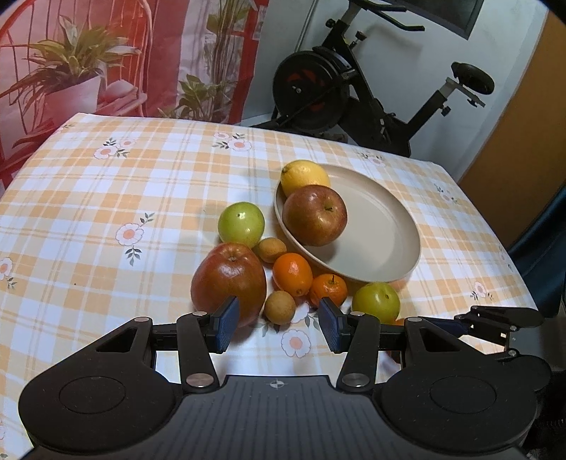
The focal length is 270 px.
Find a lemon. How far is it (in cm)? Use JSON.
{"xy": [301, 173], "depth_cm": 28.6}
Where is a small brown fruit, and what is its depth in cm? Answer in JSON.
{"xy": [279, 307], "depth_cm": 21.2}
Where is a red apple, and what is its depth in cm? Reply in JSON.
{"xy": [230, 270], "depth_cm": 18.6}
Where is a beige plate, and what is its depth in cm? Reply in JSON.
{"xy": [378, 246], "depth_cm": 31.4}
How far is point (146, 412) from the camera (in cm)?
4.5
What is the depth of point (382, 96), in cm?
124.5
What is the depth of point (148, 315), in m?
0.20
